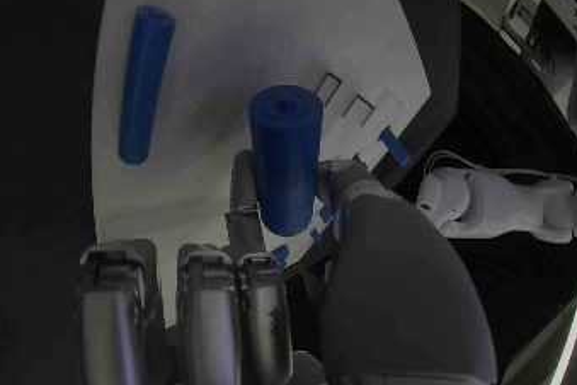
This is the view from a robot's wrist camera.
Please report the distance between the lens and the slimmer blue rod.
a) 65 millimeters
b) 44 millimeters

a

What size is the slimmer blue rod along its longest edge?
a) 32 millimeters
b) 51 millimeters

b

